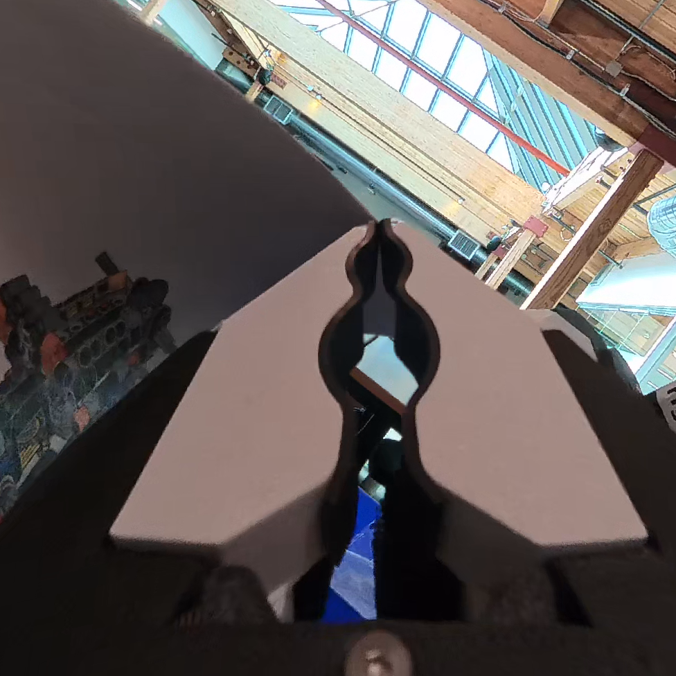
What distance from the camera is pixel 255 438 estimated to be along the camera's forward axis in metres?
0.079

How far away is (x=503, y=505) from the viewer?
0.224 feet

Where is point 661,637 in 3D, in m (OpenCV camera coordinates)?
(0.032, 0.029, 0.056)

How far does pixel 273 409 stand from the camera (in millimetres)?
83

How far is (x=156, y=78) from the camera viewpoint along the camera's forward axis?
0.328 ft

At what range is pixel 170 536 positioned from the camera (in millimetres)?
69

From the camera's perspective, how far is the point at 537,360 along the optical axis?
87 millimetres

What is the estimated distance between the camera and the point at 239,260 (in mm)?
140

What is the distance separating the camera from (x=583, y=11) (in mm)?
3716

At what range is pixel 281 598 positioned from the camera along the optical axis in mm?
80
